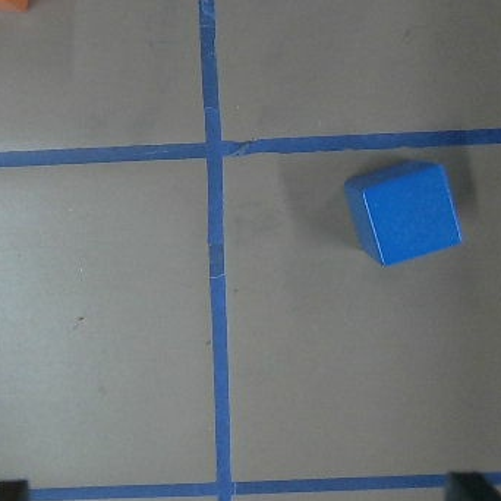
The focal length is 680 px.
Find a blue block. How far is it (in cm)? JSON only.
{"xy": [403, 210], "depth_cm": 39.6}
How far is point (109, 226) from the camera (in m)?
0.450
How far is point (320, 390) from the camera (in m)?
0.470
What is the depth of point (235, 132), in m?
0.438
